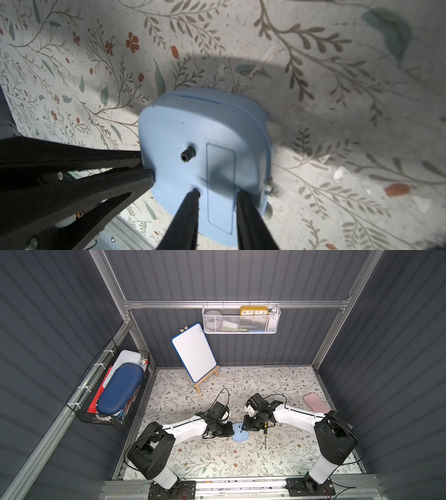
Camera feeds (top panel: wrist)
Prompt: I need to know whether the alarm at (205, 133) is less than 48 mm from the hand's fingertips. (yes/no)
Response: yes

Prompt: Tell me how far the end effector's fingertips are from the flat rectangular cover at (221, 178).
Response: approximately 11 mm

